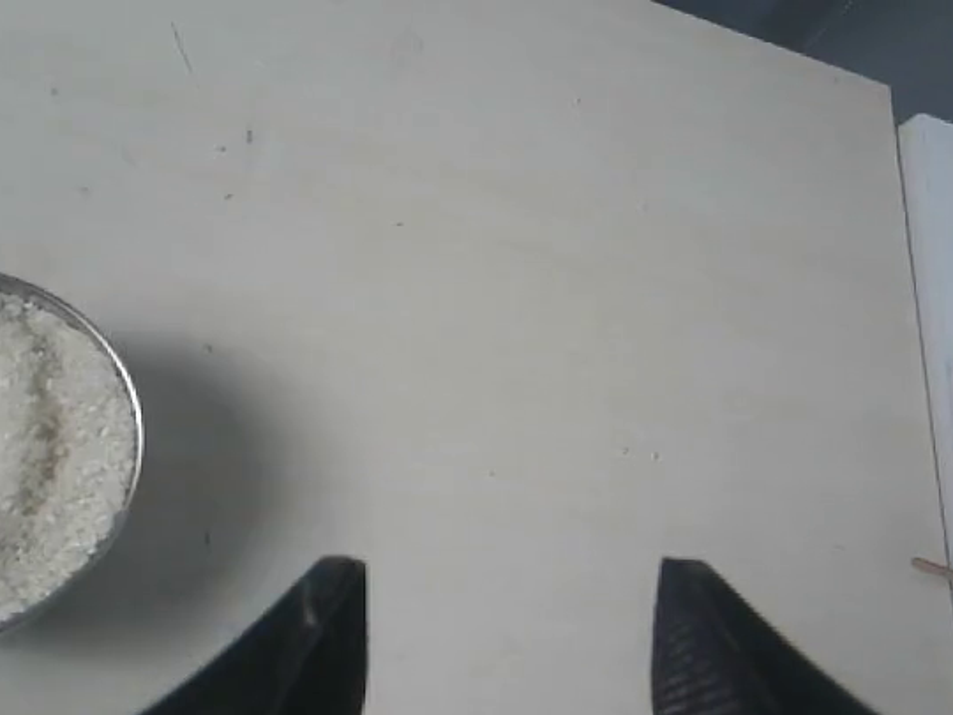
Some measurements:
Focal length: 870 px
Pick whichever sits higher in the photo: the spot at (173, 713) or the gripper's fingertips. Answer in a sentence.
In the photo, the gripper's fingertips appear higher than the spot at (173, 713).
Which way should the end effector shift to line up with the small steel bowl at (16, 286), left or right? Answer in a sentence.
With the gripper as reference, the small steel bowl at (16, 286) sits to the left.
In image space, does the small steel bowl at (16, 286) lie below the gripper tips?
No.
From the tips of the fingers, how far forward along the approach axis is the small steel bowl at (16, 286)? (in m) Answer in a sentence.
In the pointing direction, the distance still to close between the jaws and the small steel bowl at (16, 286) is 0.220 m.
